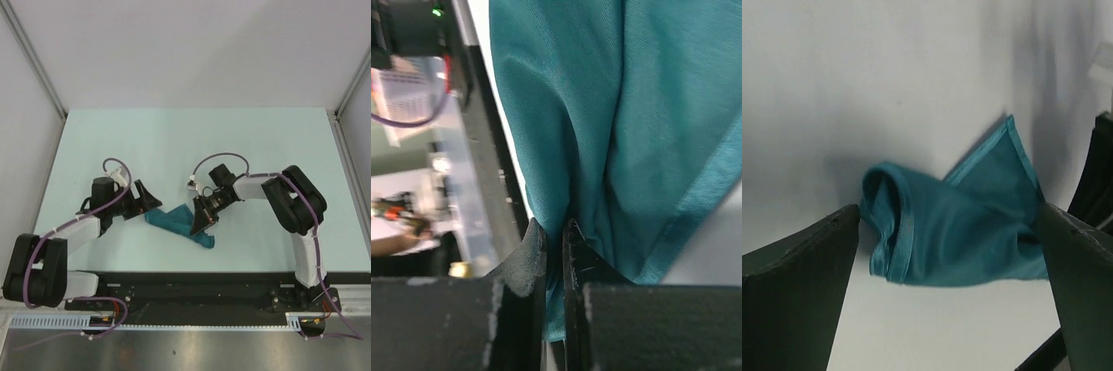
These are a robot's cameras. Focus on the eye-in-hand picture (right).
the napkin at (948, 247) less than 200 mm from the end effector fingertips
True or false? True.
